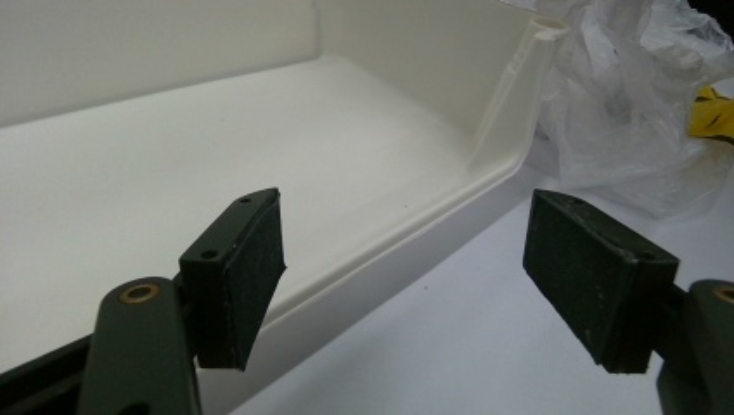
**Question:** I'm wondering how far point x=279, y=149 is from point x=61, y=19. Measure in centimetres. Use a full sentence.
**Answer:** The segment joining point x=61, y=19 and point x=279, y=149 has a length of 12.9 centimetres.

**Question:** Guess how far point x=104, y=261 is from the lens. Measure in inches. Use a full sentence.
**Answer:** In this image, the depth of point x=104, y=261 is roughly 5.8 inches.

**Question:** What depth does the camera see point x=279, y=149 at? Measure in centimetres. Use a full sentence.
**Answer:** Relative to the camera, point x=279, y=149 sits at a depth of 21.6 centimetres.

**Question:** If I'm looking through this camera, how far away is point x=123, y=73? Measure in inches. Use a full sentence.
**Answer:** The distance between the lens and point x=123, y=73 is 8.8 inches.

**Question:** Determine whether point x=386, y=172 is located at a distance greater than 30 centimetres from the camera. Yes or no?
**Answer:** no

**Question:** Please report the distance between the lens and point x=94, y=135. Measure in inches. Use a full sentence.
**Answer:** Point x=94, y=135 is at a depth of 8.0 inches.

